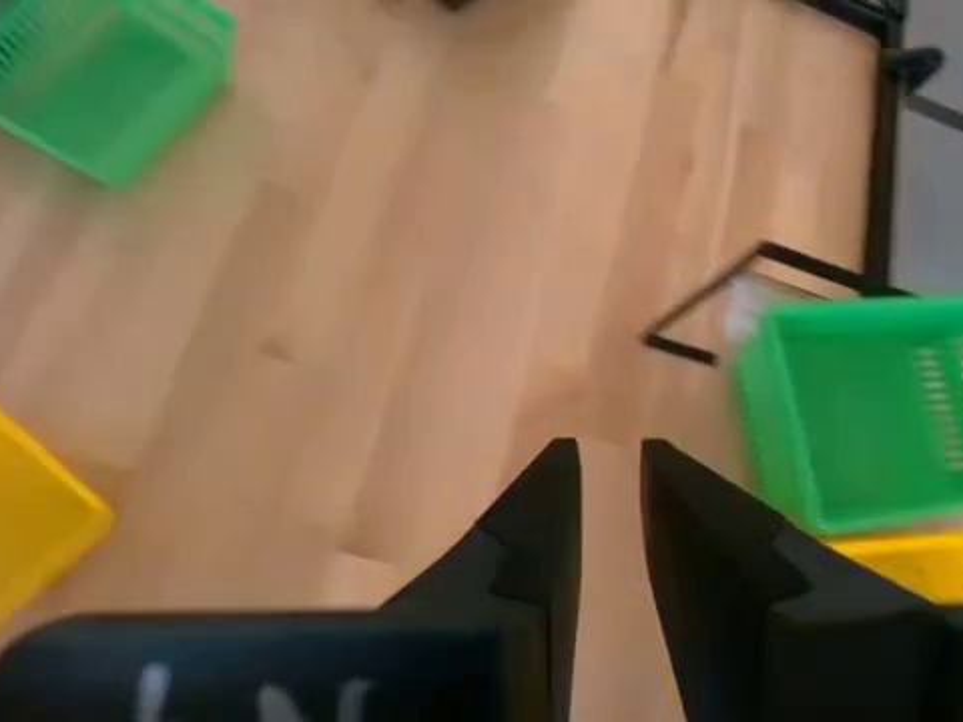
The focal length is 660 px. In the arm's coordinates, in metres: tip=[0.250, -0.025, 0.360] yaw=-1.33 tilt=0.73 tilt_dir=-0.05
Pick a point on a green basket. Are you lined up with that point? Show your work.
Green basket: pixel (887, 414)
Spot straight below the gripper: (435, 557)
Offset right in the image ≈ 0.249 m
Offset up in the image ≈ 0.079 m
Image right, in the arm's axes = (cos(yaw), sin(yaw)) = (cos(-1.33), sin(-1.33)) = (0.238, -0.971)
Image up, in the arm's axes = (-sin(yaw), cos(yaw)) = (0.971, 0.238)
Move = offset right · image right + offset up · image up = 0.249 · (0.238, -0.971) + 0.079 · (0.971, 0.238) = (0.136, -0.223) m
Goal = tip + move = (0.250, -0.025) + (0.136, -0.223) = (0.386, -0.248) m
Distance to move = √(0.136² + (-0.223)²) = 0.261 m
Lined up (within 0.02 m)? 0.261 ≥ 0.02, so no
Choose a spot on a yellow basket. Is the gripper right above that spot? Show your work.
Yellow basket: pixel (13, 520)
Spot straight below the gripper: (435, 557)
Offset right in the image ≈ -0.252 m
Offset up in the image ≈ 0.017 m
Image right, in the arm's axes = (cos(yaw), sin(yaw)) = (cos(-1.33), sin(-1.33)) = (0.238, -0.971)
Image up, in the arm's axes = (-sin(yaw), cos(yaw)) = (0.971, 0.238)
Move = offset right · image right + offset up · image up = -0.252 · (0.238, -0.971) + 0.017 · (0.971, 0.238) = (-0.043, 0.249) m
Goal = tip + move = (0.250, -0.025) + (-0.043, 0.249) = (0.207, 0.224) m
Distance to move = √((-0.043)² + 0.249²) = 0.253 m
Lined up (within 0.02 m)? 0.253 ≥ 0.02, so no
